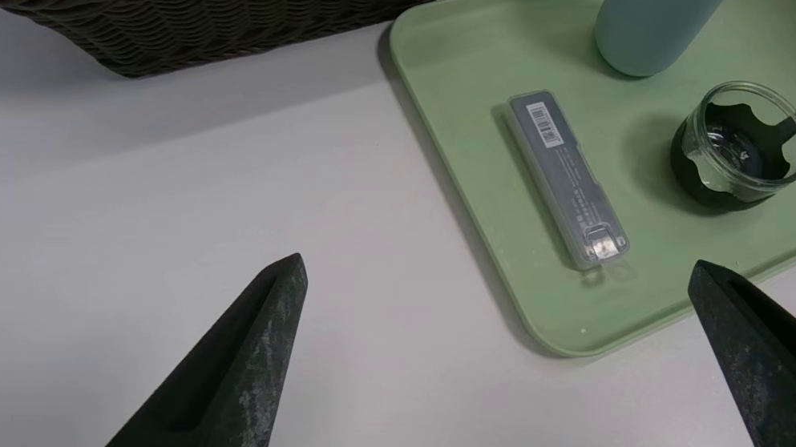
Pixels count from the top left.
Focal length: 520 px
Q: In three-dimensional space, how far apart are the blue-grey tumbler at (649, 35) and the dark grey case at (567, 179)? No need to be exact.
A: 11 cm.
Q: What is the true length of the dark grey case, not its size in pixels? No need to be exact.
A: 12 cm.
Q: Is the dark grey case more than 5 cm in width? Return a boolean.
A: False
